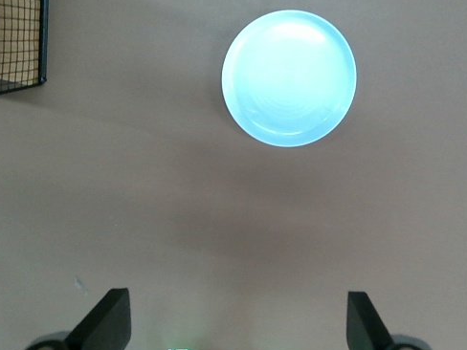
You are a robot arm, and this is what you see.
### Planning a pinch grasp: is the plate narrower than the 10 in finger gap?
yes

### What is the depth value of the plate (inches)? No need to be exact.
21

